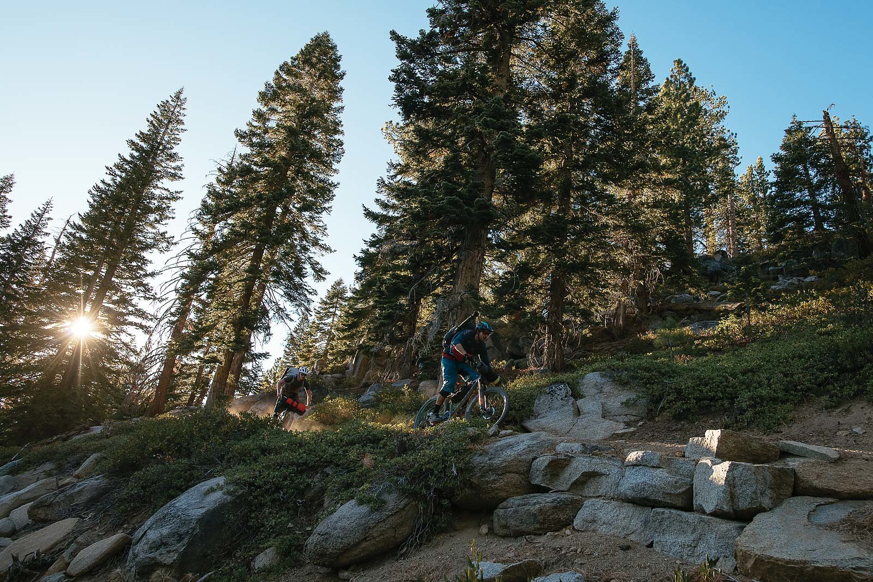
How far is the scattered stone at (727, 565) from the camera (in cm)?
424.6
